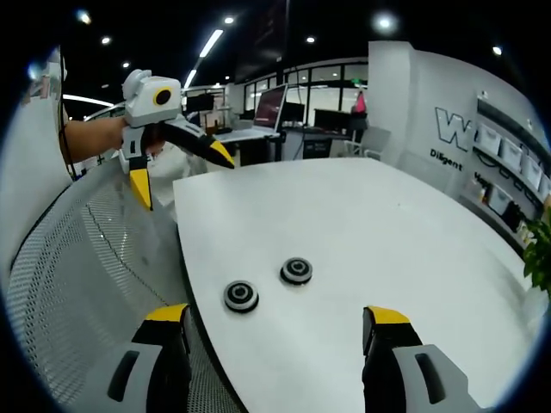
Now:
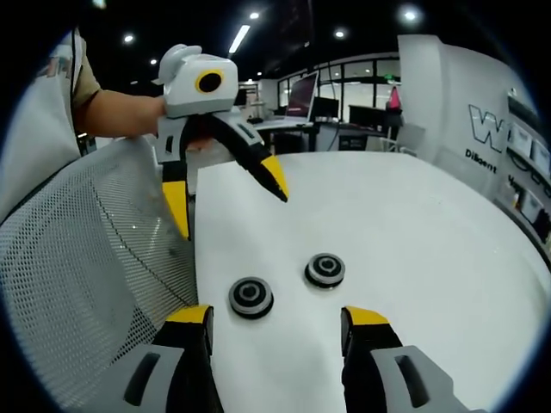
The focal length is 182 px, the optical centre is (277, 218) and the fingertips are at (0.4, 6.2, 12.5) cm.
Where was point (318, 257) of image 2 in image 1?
[291, 261]
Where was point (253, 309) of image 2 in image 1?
[244, 305]
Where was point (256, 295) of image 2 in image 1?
[246, 294]
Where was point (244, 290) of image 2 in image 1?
[236, 290]
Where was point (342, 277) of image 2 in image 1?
[310, 275]
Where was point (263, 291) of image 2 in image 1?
[251, 291]
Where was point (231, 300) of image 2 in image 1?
[225, 299]
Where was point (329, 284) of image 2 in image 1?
[300, 281]
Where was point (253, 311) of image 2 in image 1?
[244, 307]
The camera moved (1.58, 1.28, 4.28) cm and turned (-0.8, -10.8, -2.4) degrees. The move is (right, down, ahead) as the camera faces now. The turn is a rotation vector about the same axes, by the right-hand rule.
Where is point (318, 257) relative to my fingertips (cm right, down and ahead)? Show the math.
Same point in image 1: (291, 261)
Lens distortion: small
With the camera's turn undone = (291, 261) rotated by (0.8, 10.8, 2.4) degrees = (324, 261)
Disparity in x = 324 - 318 = 6 px, too small to triangulate
Estimated depth ≈ 20.1 cm
Right of the camera ≈ 4.7 cm
Down from the camera ≈ 4.4 cm
From the fingertips = (right, down, depth) - fingertips = (4.7, 4.4, 20.1) - (0.4, 6.2, 12.5) = (4.3, -1.8, 7.6) cm
Between the fingers? no
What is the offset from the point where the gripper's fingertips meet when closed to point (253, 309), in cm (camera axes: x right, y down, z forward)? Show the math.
Same point in image 1: (244, 305)
Lens distortion: too large to triangulate
Estimated depth ≈ 14.8 cm
Right of the camera ≈ -2.1 cm
Down from the camera ≈ 8.1 cm
From the fingertips = (right, down, depth) - fingertips = (-2.1, 8.1, 14.8) - (0.4, 6.2, 12.5) = (-2.5, 1.9, 2.3) cm
Between the fingers? no
